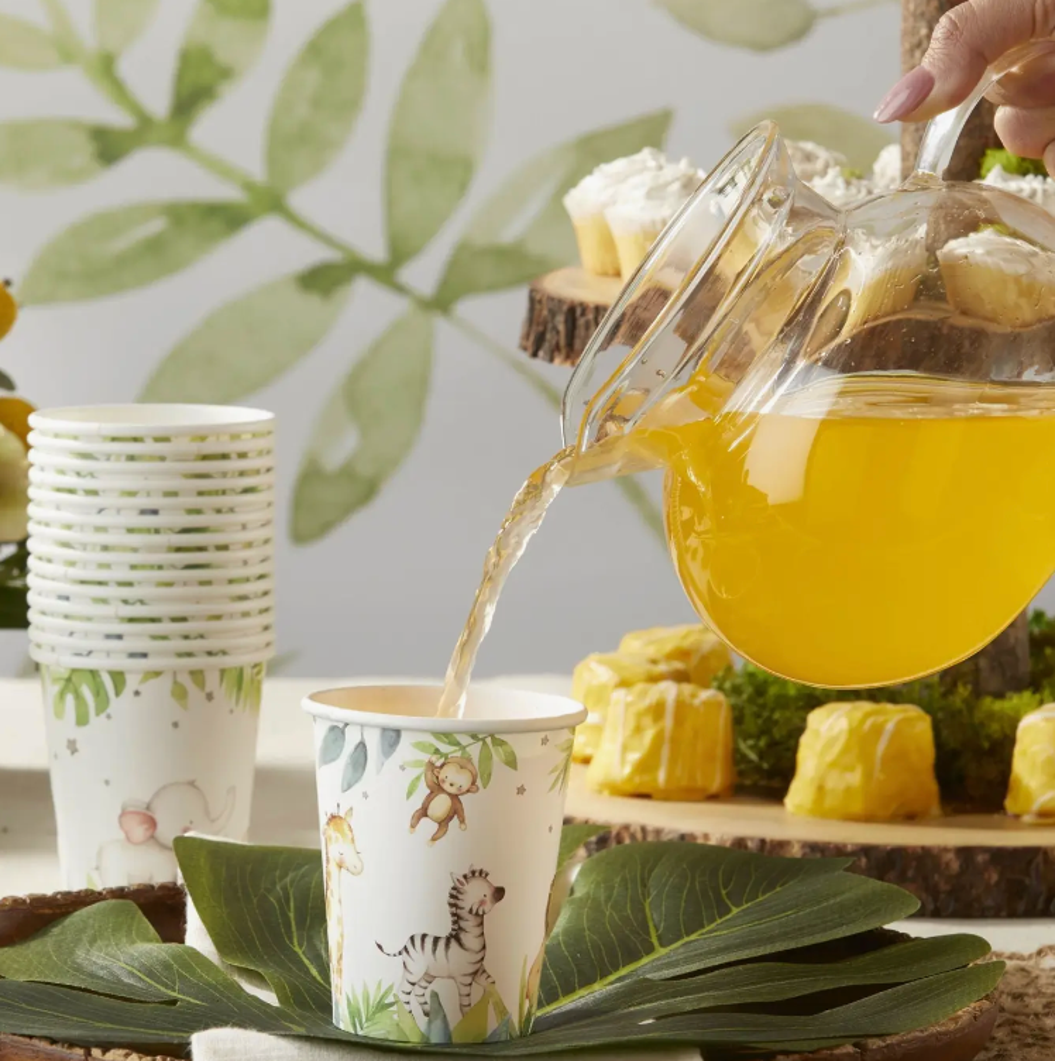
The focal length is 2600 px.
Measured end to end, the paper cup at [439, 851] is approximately 0.087 m.
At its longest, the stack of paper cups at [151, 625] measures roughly 0.153 m.
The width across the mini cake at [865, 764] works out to 0.048 m.
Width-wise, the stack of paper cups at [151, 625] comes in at 0.077 m.
